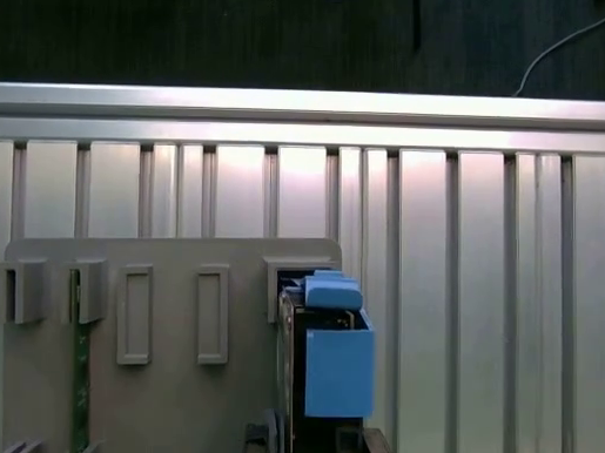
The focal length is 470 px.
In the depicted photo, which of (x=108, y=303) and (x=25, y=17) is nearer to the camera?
(x=108, y=303)

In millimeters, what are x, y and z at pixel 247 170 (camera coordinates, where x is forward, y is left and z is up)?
(299, 36, 36)

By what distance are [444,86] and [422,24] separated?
0.544ft

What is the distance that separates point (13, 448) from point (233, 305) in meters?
0.152

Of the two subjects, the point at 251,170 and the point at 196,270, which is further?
the point at 251,170

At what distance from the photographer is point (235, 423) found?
0.914 feet

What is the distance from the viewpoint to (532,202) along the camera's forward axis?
1.039ft

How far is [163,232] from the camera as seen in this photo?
0.950 feet

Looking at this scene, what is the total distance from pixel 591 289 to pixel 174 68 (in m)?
1.031

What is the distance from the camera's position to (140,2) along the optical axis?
43.90 inches

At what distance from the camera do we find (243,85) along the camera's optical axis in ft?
3.702

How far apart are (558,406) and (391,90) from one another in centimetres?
97.4

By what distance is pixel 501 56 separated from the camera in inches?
47.52

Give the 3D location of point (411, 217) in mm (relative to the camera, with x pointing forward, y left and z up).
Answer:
(308, -71, 6)

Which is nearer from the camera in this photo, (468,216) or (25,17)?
(468,216)

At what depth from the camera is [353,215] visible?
0.999ft

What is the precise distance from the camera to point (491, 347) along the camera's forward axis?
307 millimetres
